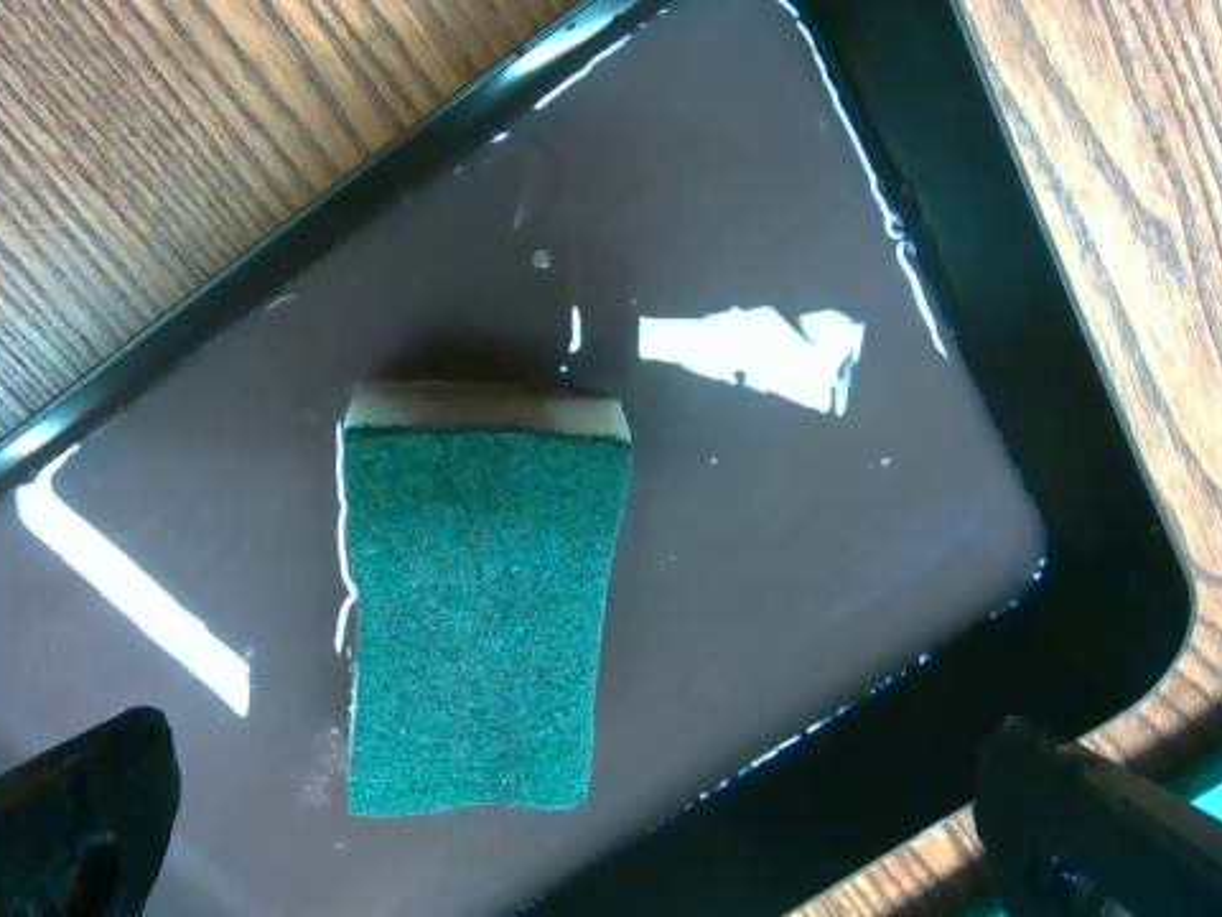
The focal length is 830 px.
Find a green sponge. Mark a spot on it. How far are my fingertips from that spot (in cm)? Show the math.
Where the fingertips would meet: at (568, 754), depth ~ 9.5 cm
Green sponge: at (479, 612), depth ~ 16.3 cm
Forward = object depth - fingertip depth = 16.3 - 9.5 = 6.8 cm
Right of the fingertips ~ -1.8 cm
Down from the fingertips ~ -0.4 cm
Straight-line distance = sqrt(forward**2 + right**2 + down**2) = sqrt(6.8**2 + (-1.8)**2 + (-0.4)**2) = 7.0 cm
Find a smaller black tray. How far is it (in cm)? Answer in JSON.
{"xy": [958, 383], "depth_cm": 19.3}
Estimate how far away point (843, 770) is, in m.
0.211
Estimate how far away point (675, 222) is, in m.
0.171
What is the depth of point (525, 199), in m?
0.166
